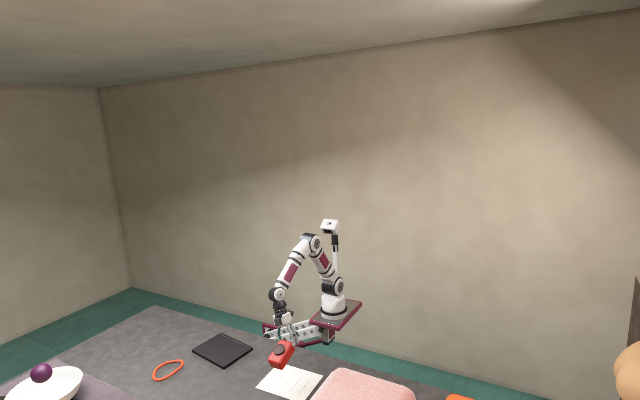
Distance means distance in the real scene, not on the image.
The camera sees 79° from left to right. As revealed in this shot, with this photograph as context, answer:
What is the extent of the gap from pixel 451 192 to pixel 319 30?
4.753ft

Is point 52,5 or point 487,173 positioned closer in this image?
point 52,5

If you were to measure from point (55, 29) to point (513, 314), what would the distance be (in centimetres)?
324.6

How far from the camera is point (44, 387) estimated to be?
1.999m

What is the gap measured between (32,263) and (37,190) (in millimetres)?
778

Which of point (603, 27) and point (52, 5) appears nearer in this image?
point (52, 5)

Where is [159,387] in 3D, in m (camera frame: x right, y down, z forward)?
(-0.838, 0.979, 2.012)

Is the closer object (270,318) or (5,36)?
(5,36)

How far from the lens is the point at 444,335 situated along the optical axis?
3.057m

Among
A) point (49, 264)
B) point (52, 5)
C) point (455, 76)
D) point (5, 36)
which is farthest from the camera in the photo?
point (49, 264)

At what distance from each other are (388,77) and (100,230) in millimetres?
3912

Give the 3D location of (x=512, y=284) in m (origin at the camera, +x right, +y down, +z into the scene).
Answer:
(1.359, 0.596, 2.719)

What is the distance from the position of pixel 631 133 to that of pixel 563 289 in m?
1.053

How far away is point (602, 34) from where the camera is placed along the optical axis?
2.186 meters

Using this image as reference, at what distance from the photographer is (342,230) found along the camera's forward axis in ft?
10.880

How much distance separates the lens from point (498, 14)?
6.770 feet

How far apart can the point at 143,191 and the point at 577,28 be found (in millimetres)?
4365

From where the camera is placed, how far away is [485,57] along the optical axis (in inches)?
98.42

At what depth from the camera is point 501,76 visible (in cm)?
247.8

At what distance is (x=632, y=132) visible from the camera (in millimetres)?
2213

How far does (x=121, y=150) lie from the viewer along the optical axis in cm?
460.1

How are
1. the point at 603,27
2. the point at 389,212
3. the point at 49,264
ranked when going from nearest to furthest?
1. the point at 603,27
2. the point at 389,212
3. the point at 49,264

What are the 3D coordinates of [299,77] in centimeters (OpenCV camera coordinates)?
(-17.1, -101.9, 320.4)
